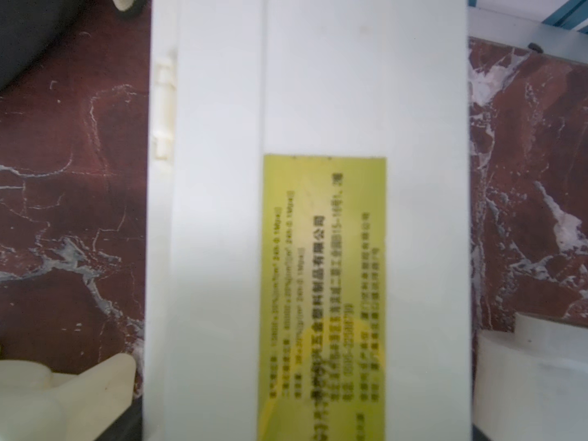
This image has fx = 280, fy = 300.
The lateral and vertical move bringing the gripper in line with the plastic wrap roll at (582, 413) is 11.2 centimetres right and 1.4 centimetres down.
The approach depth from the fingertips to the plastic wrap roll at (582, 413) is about 0.5 centimetres.
